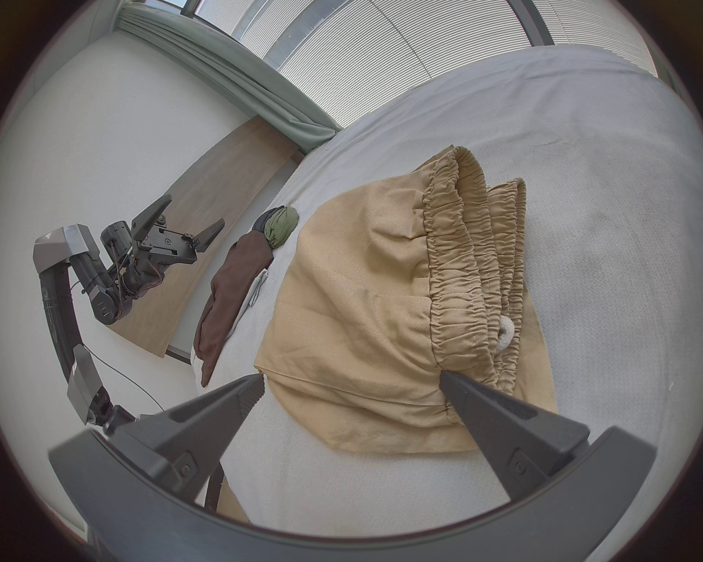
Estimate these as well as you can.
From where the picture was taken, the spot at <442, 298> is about 9 cm away.
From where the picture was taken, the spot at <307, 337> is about 14 cm away.
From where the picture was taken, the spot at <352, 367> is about 11 cm away.
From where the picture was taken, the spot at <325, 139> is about 102 cm away.
